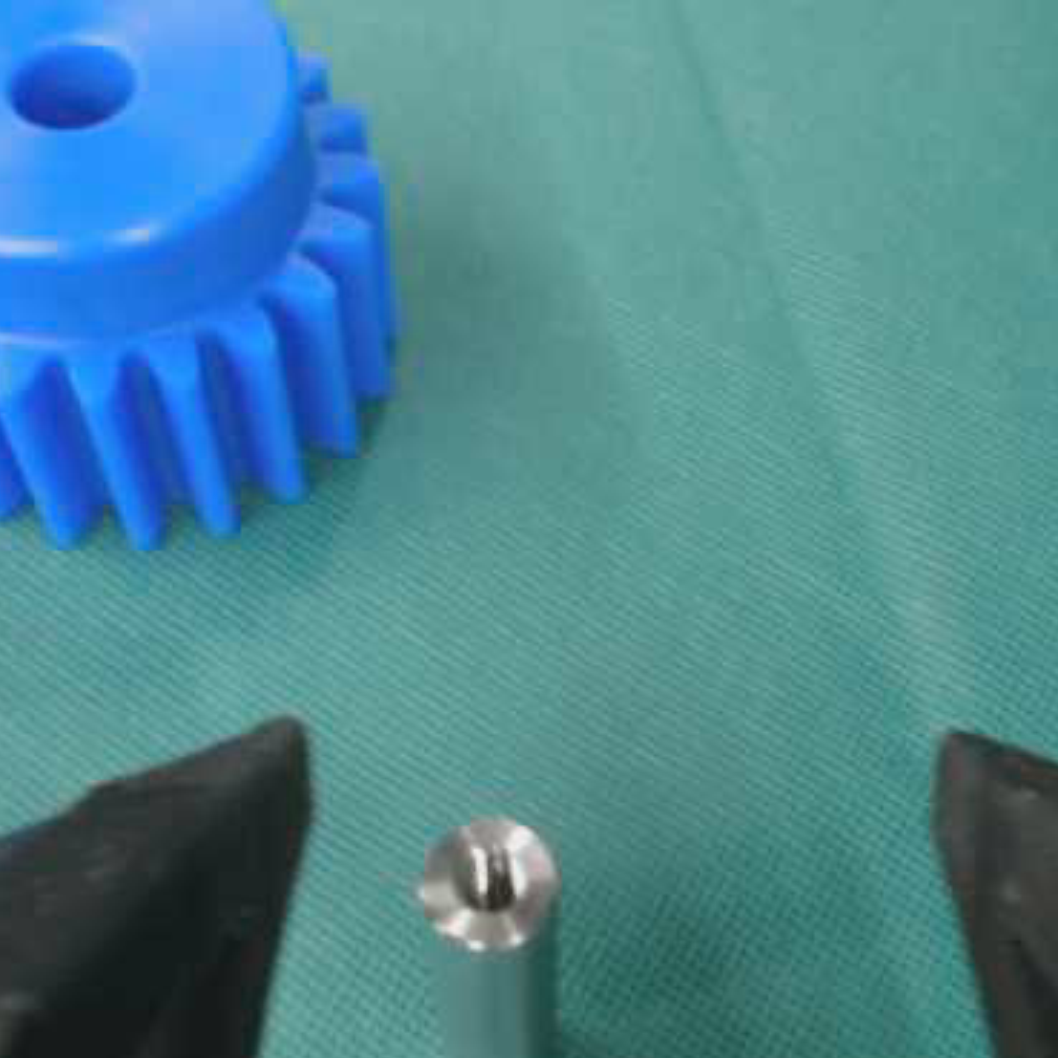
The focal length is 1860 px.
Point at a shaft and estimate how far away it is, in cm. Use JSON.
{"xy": [494, 964], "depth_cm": 15.6}
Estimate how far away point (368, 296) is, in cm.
22.2
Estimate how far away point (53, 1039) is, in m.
0.100
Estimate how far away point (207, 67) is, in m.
0.208
